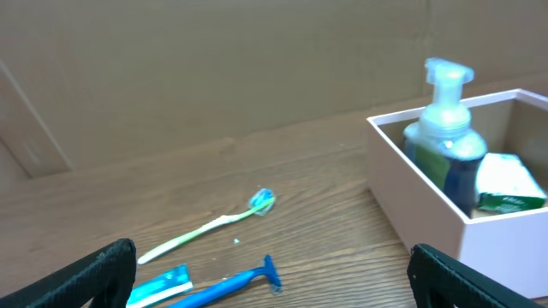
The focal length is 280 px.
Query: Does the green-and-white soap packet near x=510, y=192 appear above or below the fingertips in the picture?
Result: Above.
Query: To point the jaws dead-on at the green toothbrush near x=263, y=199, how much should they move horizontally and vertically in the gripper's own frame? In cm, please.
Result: Left 1.7 centimetres and down 15.5 centimetres.
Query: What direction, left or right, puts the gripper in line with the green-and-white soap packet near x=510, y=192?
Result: Right.
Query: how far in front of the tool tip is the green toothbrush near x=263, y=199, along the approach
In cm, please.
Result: 25.0 centimetres.
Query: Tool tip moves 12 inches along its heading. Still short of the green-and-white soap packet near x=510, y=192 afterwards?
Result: No.
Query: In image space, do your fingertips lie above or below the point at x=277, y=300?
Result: Above.
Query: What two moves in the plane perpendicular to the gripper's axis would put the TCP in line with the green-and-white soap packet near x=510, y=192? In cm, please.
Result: Right 24.1 centimetres and down 8.7 centimetres.
